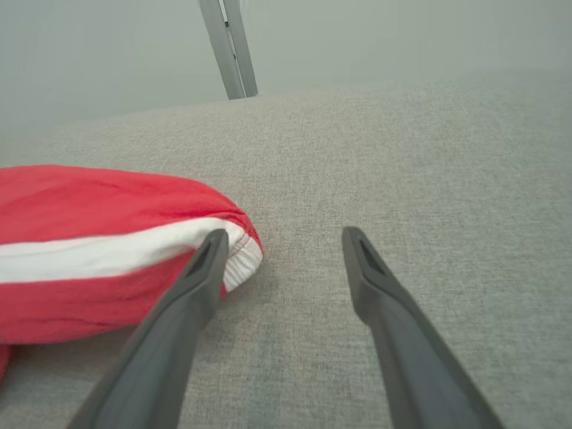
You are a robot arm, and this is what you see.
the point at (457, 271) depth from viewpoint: 0.146 m
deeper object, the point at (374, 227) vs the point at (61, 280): the point at (374, 227)
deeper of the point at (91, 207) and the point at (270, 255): the point at (270, 255)
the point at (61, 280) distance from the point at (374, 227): 0.152 m
